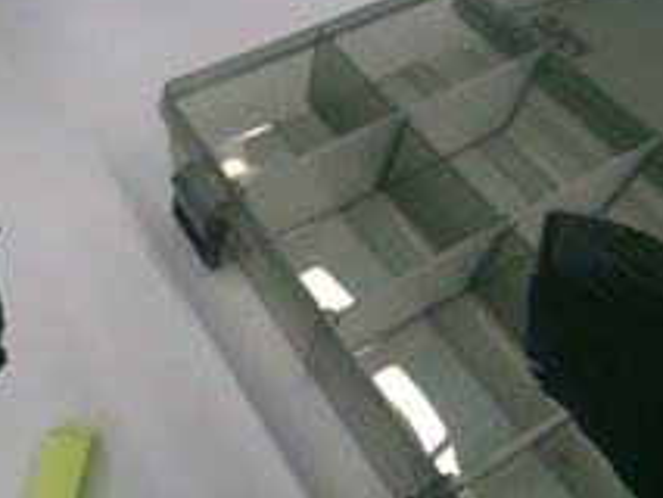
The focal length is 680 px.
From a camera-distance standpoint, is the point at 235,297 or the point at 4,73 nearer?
the point at 235,297

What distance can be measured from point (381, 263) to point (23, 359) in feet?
0.41

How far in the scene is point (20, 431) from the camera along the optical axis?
0.19 meters

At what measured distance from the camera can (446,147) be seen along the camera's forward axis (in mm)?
266

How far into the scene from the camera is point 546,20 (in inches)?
11.72

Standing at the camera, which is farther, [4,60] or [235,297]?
[4,60]

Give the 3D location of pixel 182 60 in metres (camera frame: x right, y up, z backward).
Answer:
(-0.064, 0.082, -0.283)

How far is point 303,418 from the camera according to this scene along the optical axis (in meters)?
0.21

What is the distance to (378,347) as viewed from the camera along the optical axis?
0.23 meters

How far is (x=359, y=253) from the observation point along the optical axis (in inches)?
9.60

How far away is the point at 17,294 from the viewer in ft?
0.71

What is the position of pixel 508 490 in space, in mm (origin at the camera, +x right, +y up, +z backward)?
(49, -68, -210)

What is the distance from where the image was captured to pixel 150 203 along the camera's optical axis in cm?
24.2

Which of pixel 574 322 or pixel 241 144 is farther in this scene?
pixel 241 144

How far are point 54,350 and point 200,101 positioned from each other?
0.10 m

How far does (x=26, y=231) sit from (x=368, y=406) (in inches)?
5.26

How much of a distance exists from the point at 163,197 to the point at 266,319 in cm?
6.1

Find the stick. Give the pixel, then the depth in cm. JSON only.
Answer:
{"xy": [57, 496], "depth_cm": 17.6}
